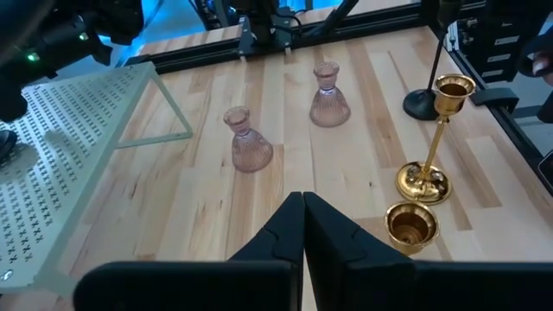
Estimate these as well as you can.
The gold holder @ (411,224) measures 3.2 centimeters across.
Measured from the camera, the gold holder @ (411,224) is 19.4 centimeters away.
